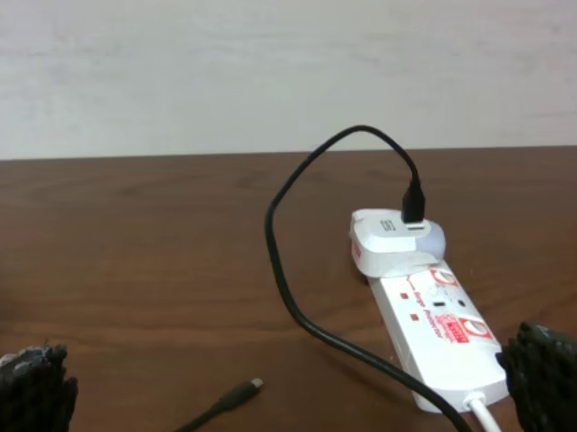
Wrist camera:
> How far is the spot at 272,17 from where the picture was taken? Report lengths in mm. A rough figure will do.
524mm
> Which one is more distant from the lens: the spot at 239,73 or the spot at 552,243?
the spot at 239,73
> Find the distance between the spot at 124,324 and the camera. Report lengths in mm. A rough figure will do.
334mm
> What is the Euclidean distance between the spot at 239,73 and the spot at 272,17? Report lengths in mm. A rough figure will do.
77mm
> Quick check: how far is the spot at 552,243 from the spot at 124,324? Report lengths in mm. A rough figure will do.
396mm
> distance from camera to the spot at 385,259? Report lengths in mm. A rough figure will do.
345mm
